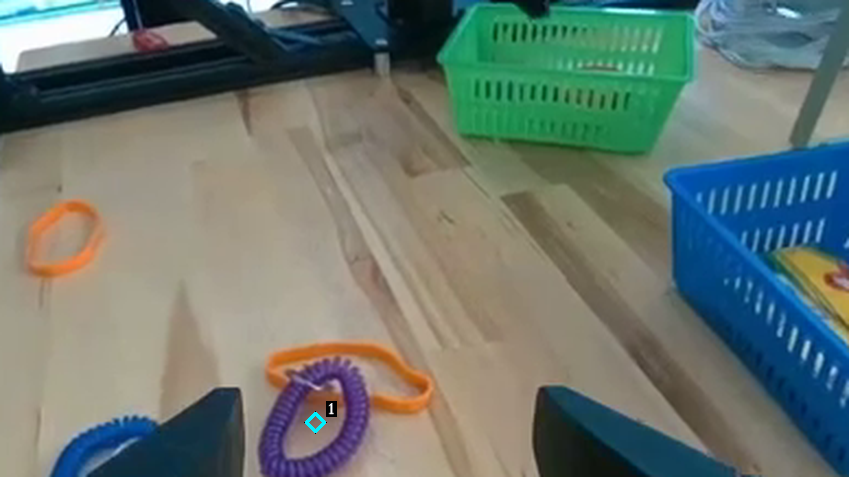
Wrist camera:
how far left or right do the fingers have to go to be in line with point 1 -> Left 0.020m.
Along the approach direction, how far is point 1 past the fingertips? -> Approximately 0.169m.
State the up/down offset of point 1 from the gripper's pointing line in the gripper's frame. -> Down 0.105m.
